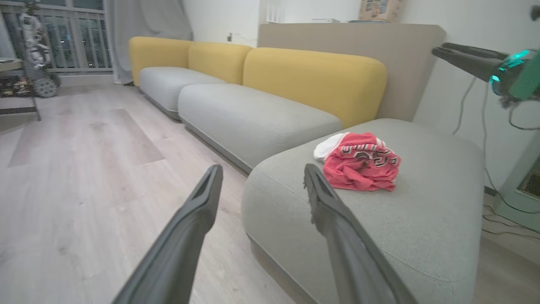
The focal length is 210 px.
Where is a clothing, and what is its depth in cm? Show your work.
Location: (360, 169)
Opposite edges: (356, 190), (357, 134)
Span in pixels = sqrt((357 - 356)**2 + (190 - 134)**2) = 56 px
Actual span ~ 14.1 cm
Distance = focal length * actual span / span in pixels = 210 * 14.1 / 56 = 52.9 cm
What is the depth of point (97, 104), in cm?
208.2
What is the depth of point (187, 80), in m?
1.74
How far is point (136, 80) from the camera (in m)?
2.55
